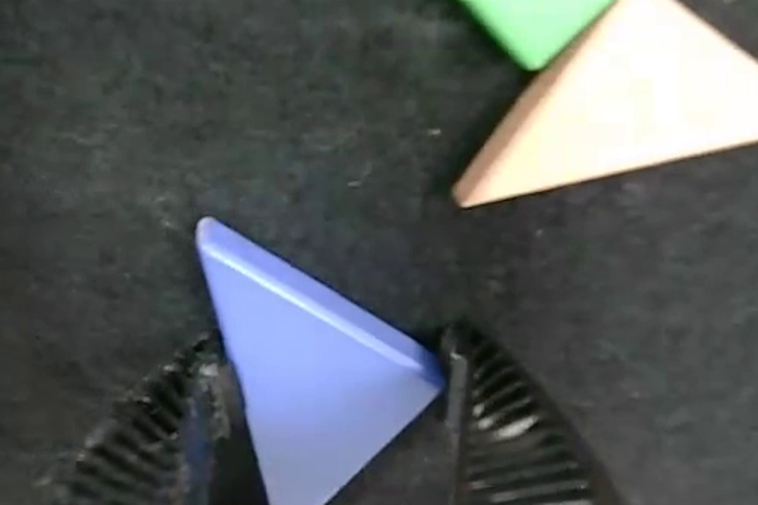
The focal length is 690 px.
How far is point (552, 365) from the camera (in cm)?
13.1
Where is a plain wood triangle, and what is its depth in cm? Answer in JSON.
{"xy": [640, 92], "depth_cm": 9.8}
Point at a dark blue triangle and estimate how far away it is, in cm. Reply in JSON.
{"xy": [306, 359], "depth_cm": 12.4}
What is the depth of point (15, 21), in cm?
10.2
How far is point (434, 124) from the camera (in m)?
0.109
